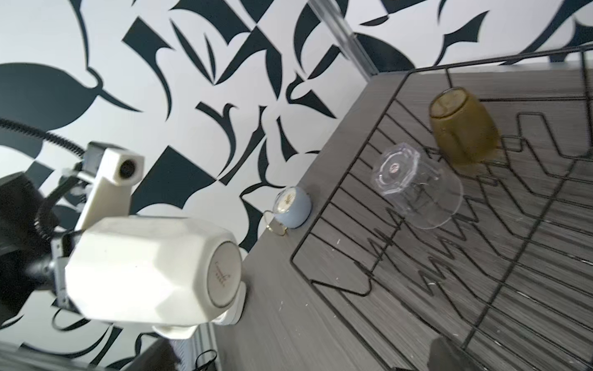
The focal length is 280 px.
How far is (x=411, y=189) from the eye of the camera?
0.328 meters

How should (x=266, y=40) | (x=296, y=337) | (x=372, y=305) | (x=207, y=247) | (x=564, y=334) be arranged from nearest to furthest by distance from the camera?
(x=207, y=247) → (x=564, y=334) → (x=372, y=305) → (x=296, y=337) → (x=266, y=40)

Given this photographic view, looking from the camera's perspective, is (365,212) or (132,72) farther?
(132,72)

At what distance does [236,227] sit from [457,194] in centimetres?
57.5

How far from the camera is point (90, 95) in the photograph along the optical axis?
1.855ft

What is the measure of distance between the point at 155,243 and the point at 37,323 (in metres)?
0.696

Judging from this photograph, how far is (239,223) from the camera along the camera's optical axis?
2.549 ft

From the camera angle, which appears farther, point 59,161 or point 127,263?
point 59,161

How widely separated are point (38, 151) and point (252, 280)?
0.491 meters

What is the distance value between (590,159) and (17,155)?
2.894 ft

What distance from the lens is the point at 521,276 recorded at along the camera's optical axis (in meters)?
0.290

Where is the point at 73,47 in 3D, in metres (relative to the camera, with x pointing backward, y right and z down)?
(-0.536, -0.417, -0.243)

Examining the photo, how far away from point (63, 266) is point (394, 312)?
37.3 cm

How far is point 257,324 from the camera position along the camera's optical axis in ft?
1.830

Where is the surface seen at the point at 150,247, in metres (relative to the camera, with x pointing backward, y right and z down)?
(-0.198, -0.103, 0.041)

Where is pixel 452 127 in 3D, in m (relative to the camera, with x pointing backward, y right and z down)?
(-0.348, 0.198, -0.068)

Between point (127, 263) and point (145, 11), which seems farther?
point (145, 11)

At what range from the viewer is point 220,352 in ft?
1.952

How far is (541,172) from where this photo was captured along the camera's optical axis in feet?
1.085

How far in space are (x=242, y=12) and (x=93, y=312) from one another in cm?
62.2

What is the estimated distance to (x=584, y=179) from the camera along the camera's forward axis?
297 millimetres

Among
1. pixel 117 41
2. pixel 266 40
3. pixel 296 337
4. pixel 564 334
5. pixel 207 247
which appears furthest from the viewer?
pixel 266 40

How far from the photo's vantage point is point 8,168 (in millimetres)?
543
